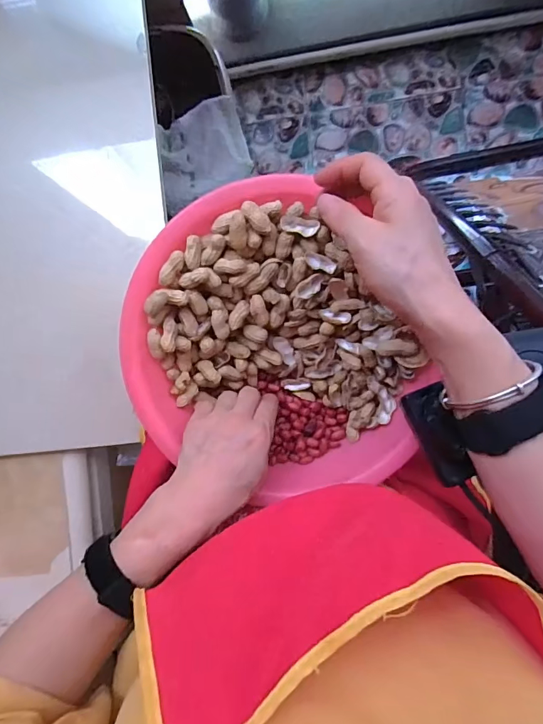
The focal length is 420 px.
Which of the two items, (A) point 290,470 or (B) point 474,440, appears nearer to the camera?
(B) point 474,440

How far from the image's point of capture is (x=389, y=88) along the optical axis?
84.5 cm

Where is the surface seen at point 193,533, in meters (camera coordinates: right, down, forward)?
(-0.056, 0.123, 0.301)

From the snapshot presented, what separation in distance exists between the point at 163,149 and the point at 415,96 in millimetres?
537

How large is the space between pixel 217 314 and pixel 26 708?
28.7 cm

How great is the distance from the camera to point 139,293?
0.345 m

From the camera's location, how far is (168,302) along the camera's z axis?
343 mm

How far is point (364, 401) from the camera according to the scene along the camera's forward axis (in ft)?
1.242

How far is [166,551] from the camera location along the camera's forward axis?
295mm

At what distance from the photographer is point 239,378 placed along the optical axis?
1.298ft

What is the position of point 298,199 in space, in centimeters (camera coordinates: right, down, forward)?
(2.1, -12.6, 32.7)

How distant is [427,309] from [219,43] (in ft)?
2.881

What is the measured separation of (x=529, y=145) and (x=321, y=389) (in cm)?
75.4

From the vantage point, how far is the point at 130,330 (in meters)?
0.348

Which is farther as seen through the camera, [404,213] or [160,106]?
[160,106]

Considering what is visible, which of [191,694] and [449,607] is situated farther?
[449,607]

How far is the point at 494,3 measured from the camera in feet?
2.658

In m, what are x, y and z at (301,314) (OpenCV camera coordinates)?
(0.026, -0.040, 0.355)

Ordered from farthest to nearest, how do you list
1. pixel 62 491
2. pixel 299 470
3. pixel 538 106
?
1. pixel 538 106
2. pixel 62 491
3. pixel 299 470

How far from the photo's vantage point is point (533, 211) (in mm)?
506

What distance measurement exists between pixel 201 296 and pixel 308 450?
0.172 metres

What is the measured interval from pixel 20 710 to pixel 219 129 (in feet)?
2.291

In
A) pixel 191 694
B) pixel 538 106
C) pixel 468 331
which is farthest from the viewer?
pixel 538 106
